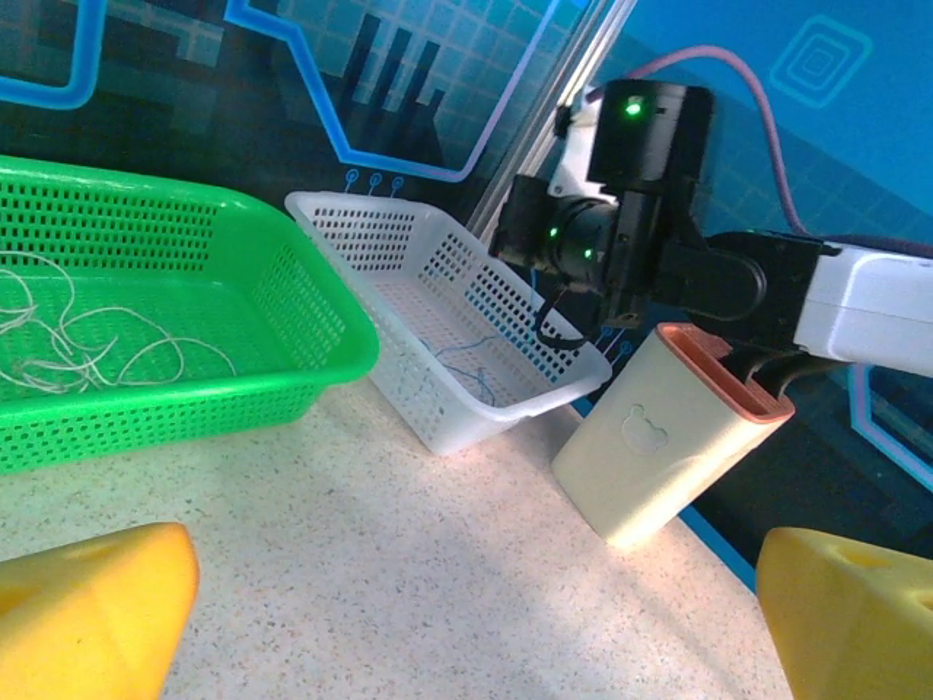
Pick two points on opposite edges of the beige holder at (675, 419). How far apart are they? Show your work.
Actual span ~ 20.7 cm
Edges: (581, 514), (725, 371)
Span in pixels = sqrt((725 - 581)**2 + (514 - 371)**2) = 203 px
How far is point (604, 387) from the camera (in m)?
0.798
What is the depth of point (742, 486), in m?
0.694
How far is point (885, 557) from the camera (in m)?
0.077
